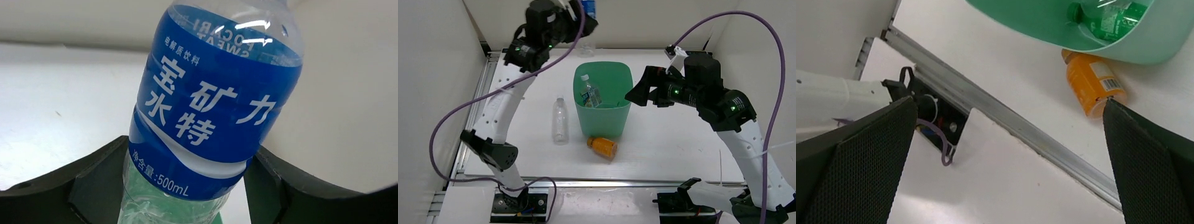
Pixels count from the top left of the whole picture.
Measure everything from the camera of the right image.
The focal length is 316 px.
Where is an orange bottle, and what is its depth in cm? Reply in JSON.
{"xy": [1090, 83], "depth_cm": 43.7}
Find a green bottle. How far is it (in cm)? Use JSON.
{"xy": [1112, 19], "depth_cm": 42.0}
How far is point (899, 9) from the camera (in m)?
0.798
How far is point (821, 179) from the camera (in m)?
0.080
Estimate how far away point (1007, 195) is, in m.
0.569
